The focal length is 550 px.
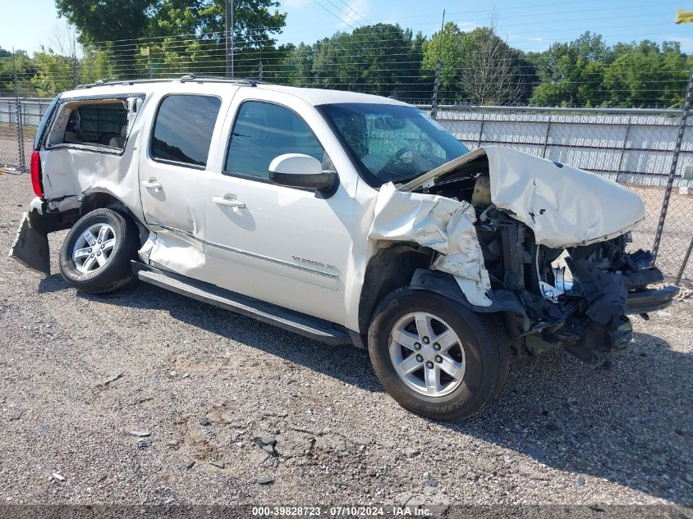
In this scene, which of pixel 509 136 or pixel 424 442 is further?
pixel 509 136

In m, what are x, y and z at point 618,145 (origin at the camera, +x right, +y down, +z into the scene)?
(9.72, -4.08, 19.74)

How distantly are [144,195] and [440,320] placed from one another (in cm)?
296

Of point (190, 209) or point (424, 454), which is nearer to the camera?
point (424, 454)

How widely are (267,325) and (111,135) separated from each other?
2571 mm

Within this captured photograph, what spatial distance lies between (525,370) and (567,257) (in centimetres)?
94

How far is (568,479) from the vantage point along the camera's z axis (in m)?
2.92

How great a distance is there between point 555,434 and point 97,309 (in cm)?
400

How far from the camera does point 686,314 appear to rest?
17.8ft

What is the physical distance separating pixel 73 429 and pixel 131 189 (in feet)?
7.87

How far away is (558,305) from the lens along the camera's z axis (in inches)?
133

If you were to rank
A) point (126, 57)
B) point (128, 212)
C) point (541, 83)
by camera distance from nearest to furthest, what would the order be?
point (128, 212) → point (541, 83) → point (126, 57)

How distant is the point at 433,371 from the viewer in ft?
11.2

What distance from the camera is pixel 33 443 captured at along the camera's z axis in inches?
123

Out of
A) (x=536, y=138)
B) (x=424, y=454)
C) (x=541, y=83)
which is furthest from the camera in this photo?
(x=536, y=138)

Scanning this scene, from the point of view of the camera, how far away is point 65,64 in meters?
26.3

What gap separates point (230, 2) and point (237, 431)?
13138mm

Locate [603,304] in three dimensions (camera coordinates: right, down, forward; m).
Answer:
(1.53, 0.27, 3.28)

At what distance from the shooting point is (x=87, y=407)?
3.50m

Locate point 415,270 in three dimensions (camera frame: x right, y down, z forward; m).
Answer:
(0.44, 0.07, 3.54)

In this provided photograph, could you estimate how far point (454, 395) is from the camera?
329cm

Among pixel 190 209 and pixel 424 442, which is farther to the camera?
pixel 190 209

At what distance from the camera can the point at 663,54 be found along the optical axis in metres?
16.1
